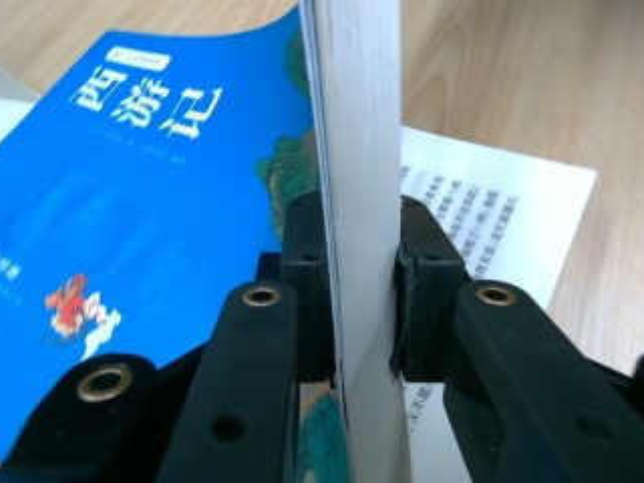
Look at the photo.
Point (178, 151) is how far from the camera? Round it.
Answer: Around 7in.
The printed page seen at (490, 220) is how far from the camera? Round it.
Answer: Around 7in.
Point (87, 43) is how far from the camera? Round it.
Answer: Around 12in.
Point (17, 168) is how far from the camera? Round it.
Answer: Around 8in.
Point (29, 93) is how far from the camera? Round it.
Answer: Around 11in.
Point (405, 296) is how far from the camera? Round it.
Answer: Around 3in.
